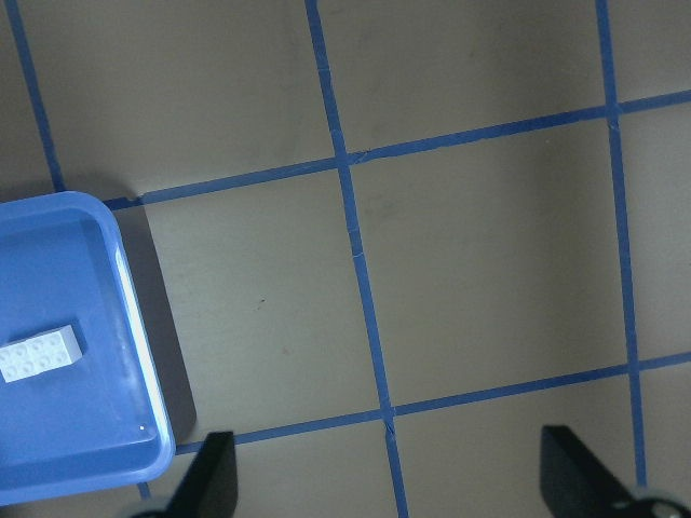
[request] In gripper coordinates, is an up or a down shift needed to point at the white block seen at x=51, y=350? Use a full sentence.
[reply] For pointing at the white block seen at x=51, y=350, the required vertical shift in gripper coordinates is down.
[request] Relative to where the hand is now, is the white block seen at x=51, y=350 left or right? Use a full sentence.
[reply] The lateral correction needed for the white block seen at x=51, y=350 is to the left.
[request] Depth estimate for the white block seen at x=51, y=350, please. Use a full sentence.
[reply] The white block seen at x=51, y=350 appears at a camera distance of 43.8 centimeters.
